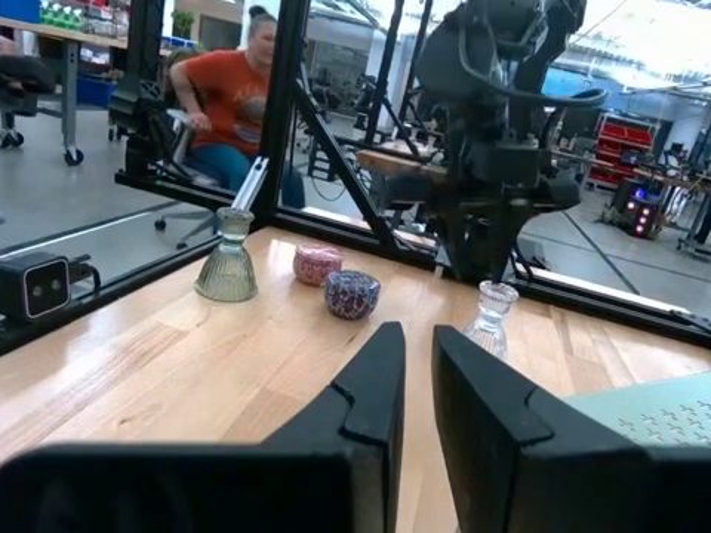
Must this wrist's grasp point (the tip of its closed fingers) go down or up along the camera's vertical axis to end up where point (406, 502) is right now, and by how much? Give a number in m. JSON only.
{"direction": "down", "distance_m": 0.134}

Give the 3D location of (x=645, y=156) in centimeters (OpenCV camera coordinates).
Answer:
(278.6, -106.2, 447.5)

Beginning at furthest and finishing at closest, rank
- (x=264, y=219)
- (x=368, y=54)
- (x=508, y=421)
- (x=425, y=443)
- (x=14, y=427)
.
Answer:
(x=368, y=54), (x=264, y=219), (x=425, y=443), (x=14, y=427), (x=508, y=421)

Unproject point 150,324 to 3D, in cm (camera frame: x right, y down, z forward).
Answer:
(-18.8, 5.4, 44.9)

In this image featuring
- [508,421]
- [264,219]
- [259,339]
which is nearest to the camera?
[508,421]

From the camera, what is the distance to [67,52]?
11.029 ft

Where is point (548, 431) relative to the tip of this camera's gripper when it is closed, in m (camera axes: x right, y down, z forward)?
(0.009, 0.003, -0.048)

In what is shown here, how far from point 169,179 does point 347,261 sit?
38.4cm

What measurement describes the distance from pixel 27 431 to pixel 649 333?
74.6 cm

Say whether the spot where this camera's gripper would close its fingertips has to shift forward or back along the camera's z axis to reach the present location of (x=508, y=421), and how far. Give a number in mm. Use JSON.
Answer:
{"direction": "back", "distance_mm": 45}

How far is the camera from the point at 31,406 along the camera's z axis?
326mm

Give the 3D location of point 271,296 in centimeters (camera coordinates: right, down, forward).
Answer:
(-9.6, 3.5, 55.9)

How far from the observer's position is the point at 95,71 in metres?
3.90

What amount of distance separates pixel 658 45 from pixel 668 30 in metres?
0.14

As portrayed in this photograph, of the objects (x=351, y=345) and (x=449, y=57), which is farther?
(x=351, y=345)

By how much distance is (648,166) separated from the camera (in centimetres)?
446.6

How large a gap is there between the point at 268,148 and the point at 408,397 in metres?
0.50

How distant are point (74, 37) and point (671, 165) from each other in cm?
496.8

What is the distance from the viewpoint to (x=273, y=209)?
2.625 ft

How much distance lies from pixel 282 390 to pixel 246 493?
37.4 centimetres

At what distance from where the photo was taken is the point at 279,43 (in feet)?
2.40

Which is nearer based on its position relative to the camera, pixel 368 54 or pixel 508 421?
pixel 508 421

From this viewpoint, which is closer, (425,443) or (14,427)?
(14,427)

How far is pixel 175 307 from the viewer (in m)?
0.49

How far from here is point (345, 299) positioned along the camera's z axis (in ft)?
1.74

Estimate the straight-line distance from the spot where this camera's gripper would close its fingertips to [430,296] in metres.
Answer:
0.56

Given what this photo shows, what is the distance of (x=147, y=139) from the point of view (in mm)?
854
